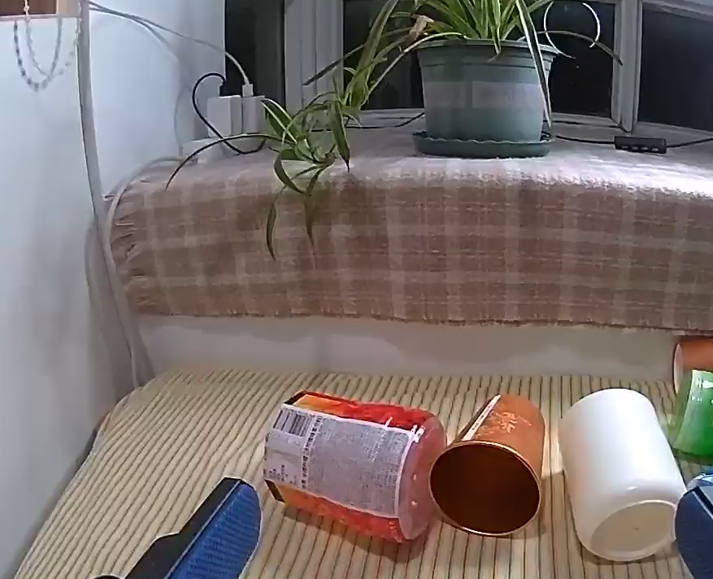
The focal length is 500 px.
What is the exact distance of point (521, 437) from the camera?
11.17 inches

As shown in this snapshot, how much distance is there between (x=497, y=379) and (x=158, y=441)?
0.321 m

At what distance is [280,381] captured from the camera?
1.604ft

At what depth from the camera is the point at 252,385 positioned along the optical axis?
48.7 centimetres

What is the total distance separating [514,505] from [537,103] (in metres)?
0.385

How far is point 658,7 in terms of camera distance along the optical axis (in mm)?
869

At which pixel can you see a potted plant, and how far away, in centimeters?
[482,89], 44.9 centimeters

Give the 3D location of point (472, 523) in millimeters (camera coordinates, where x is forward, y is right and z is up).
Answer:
(295, 72, -152)

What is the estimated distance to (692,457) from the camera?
0.311 metres

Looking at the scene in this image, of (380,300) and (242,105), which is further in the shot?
(242,105)

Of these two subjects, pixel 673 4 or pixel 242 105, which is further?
pixel 673 4

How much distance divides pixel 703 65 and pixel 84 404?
1.341 m

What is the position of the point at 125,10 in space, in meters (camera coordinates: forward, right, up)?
(0.466, -0.280, 0.318)

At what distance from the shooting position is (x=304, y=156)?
0.383 m

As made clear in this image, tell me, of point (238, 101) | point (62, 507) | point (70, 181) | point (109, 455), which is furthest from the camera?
point (238, 101)

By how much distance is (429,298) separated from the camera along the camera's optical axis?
432mm

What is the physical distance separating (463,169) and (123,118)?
383mm

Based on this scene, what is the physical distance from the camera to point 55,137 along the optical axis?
41.6 cm

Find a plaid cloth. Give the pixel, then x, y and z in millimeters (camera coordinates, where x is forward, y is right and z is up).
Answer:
(528, 246), at (398, 141, 37)

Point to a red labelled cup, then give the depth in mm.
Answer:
[350,467], 271 mm

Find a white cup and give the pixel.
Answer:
(617, 481)

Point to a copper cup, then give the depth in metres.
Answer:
[491, 467], 0.327 metres
